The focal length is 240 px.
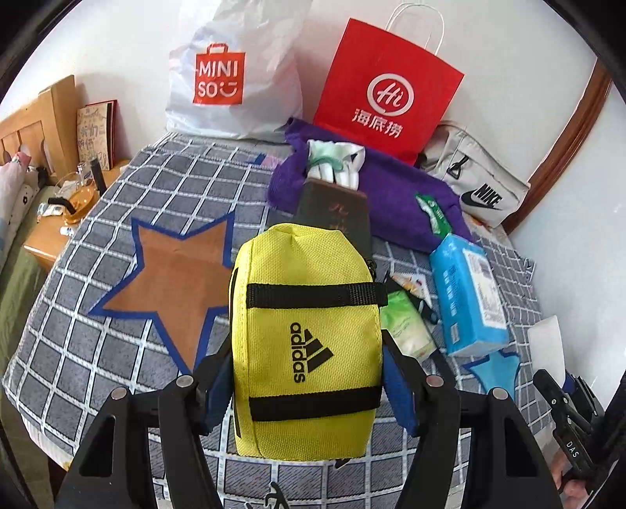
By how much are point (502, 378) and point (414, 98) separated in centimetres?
48.9

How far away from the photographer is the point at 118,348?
0.508 ft

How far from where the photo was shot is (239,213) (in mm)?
277

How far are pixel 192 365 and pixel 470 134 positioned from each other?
0.60 m

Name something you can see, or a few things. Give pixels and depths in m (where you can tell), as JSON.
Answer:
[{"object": "grey checked bedspread", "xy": [98, 352]}, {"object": "blue tissue pack", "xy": [466, 298], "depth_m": 0.240}]

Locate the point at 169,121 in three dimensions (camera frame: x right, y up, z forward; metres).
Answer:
(-0.264, 0.285, 0.332)

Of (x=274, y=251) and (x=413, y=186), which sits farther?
(x=413, y=186)

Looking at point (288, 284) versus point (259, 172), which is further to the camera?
point (259, 172)

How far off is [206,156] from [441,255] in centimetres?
38.0

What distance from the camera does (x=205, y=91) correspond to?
0.26 m

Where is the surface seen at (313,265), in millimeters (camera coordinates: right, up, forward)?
(2, 3, 108)

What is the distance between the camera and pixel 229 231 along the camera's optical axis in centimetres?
25.8

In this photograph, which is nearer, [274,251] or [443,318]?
[274,251]

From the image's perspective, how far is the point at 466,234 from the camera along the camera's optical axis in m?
0.36

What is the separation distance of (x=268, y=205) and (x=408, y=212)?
240mm

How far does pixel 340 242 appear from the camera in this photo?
0.379 ft

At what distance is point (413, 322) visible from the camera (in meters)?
0.22

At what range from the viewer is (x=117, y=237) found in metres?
0.21
